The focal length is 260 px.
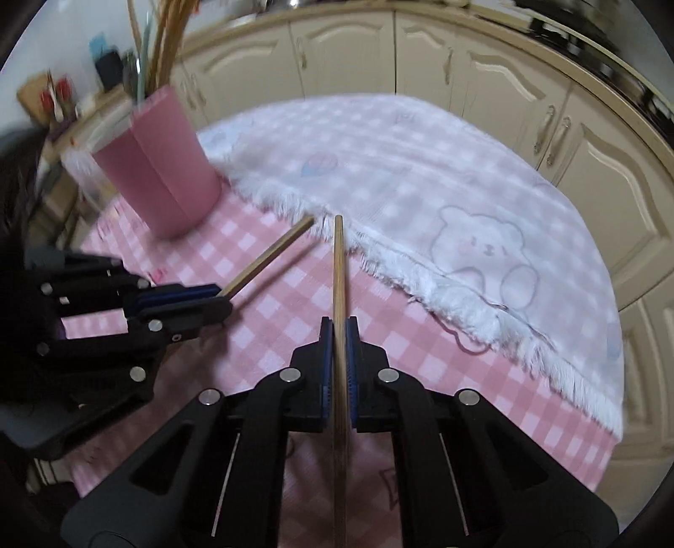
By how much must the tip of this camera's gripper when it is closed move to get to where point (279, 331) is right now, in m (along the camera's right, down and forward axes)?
(-0.035, 0.005, 0.013)

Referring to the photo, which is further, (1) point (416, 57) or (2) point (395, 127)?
(1) point (416, 57)

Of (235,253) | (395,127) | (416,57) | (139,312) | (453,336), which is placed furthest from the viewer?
(416,57)

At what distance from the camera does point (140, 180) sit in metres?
0.136

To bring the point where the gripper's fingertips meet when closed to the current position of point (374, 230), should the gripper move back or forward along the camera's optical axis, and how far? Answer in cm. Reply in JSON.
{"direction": "forward", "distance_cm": 3.7}

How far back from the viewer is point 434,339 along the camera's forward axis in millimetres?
129

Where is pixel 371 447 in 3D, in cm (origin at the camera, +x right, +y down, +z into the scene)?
(1.6, 9.4, 10.5)

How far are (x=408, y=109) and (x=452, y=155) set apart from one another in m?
0.088

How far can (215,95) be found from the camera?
806 mm

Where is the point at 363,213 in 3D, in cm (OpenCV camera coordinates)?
(1.6, -3.1, 17.4)

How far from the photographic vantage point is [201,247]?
18.1cm

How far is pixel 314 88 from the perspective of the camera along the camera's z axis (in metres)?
0.932

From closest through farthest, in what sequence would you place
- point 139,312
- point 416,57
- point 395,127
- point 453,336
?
point 139,312
point 453,336
point 395,127
point 416,57

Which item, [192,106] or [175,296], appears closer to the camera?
[175,296]

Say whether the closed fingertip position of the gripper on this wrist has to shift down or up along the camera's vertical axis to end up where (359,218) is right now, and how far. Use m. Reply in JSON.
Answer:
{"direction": "up", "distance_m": 0.064}

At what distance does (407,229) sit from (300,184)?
0.298ft

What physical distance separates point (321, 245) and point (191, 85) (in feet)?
3.406

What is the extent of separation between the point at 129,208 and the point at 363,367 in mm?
309

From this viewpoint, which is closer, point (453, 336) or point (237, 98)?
point (453, 336)

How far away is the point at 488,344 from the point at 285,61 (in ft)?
3.607

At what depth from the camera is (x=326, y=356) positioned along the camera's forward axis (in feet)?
0.302

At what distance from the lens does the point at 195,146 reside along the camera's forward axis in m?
0.167

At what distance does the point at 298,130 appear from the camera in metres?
0.241

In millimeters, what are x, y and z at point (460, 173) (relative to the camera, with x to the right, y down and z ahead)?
(97, -69, 184)

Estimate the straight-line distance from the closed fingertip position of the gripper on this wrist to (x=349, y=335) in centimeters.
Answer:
2.4

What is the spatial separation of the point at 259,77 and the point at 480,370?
1.118 meters

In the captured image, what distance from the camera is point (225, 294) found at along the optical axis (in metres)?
0.138
